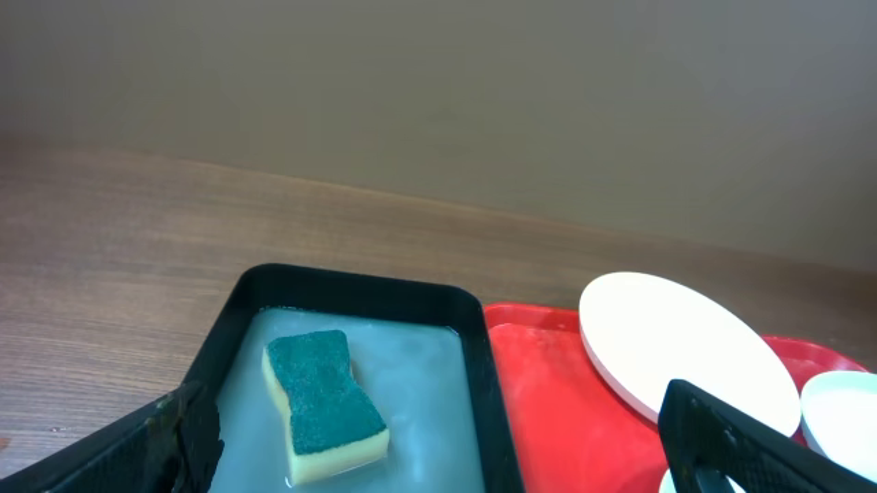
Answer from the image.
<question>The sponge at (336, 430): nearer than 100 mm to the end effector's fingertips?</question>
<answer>No</answer>
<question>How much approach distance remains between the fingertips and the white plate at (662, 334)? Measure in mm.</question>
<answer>276 mm</answer>
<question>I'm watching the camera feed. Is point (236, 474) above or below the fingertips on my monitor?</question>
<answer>Below</answer>
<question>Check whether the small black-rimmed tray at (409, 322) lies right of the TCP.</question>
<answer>No</answer>
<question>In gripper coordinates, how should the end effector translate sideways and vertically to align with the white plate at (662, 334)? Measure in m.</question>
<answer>Right by 0.216 m / down by 0.191 m</answer>
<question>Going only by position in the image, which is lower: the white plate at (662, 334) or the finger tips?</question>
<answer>The finger tips</answer>
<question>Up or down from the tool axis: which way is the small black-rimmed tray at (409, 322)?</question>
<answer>Down</answer>
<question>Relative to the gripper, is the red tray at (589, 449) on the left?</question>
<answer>No</answer>
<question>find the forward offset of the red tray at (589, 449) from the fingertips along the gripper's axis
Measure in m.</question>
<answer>0.142 m</answer>
